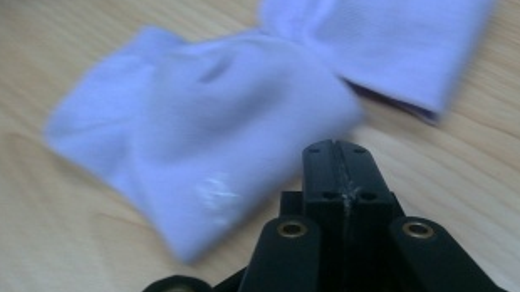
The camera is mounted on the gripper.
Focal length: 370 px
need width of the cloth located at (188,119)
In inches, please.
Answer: 3.4 in.
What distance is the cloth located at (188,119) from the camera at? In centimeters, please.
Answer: 13.4 cm.
